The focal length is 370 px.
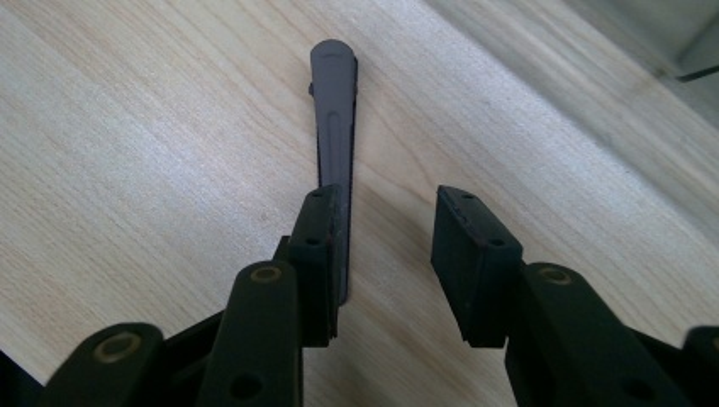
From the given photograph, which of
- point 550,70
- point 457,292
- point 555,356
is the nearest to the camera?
point 555,356

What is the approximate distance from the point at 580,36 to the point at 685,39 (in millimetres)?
30

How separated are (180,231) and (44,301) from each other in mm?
54

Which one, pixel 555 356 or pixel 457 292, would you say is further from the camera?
pixel 457 292

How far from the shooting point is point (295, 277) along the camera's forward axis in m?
0.070

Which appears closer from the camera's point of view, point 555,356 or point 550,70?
point 555,356

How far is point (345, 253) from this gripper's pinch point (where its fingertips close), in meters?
0.015

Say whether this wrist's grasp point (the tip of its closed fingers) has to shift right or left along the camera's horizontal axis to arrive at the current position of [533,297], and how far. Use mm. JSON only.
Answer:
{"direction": "right", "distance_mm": 22}

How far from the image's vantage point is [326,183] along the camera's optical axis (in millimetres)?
112

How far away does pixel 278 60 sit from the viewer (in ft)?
0.376

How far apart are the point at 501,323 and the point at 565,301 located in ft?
0.054

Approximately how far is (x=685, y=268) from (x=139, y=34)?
0.186 m

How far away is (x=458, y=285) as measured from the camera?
3.25 inches

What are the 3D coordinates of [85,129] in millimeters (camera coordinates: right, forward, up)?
(-89, 119, 24)

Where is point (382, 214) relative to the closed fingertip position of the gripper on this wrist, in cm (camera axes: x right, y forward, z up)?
(-0.1, 0.3, 0.5)

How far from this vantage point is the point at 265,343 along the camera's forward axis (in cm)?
5.5

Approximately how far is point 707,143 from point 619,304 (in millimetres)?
55

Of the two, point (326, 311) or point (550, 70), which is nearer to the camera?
point (326, 311)

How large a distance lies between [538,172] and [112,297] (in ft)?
0.471

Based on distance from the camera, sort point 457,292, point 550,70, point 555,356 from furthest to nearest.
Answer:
point 550,70 → point 457,292 → point 555,356

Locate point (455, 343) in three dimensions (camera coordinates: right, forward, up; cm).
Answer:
(3.1, 11.7, -4.4)

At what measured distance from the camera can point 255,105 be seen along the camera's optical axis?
116 millimetres

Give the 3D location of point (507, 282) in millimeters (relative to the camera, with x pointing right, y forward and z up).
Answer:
(30, 73, -16)

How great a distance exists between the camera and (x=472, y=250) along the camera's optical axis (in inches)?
2.97

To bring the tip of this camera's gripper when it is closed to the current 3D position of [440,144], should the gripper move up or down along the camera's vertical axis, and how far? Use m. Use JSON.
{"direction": "up", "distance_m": 0.027}

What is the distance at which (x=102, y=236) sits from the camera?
0.121 metres

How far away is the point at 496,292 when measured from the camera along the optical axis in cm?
7.4
